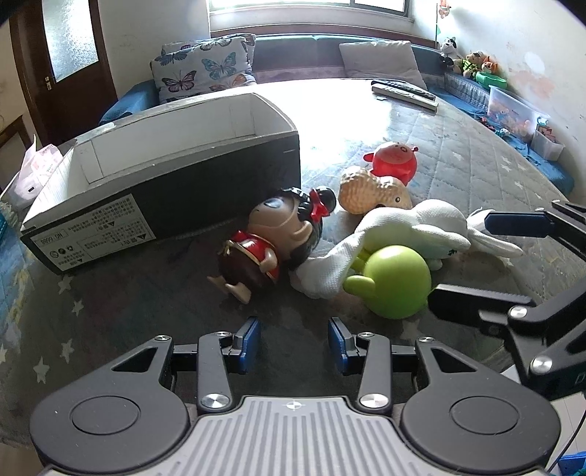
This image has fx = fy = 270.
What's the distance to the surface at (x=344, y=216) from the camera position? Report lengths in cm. 25
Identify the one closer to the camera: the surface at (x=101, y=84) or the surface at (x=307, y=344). surface at (x=307, y=344)
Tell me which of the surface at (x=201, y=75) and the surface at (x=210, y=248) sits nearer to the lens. surface at (x=210, y=248)
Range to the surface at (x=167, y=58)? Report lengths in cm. 118
